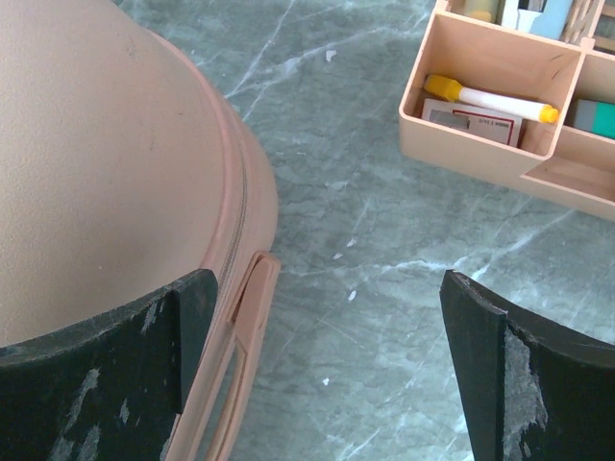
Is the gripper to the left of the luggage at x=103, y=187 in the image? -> no
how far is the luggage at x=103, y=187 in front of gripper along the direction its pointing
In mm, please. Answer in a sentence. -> Measured along the approach axis, the fingertips are short of the luggage at x=103, y=187 by 9 mm.
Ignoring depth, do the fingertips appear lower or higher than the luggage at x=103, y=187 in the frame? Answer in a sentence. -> The fingertips are lower in the frame.
